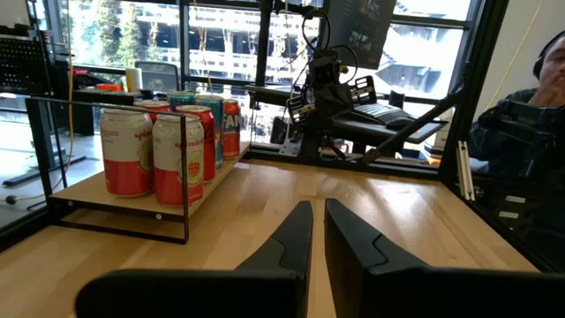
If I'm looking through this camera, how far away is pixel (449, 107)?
0.693 metres
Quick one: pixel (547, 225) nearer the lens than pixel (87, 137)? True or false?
true
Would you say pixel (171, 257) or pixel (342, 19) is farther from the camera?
pixel (342, 19)
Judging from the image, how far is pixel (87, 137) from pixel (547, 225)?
3.665 metres
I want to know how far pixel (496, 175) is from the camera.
0.748 metres
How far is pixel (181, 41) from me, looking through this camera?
3.164 metres
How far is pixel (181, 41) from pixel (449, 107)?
3.158 metres
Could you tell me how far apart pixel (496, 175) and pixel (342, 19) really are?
0.731 metres
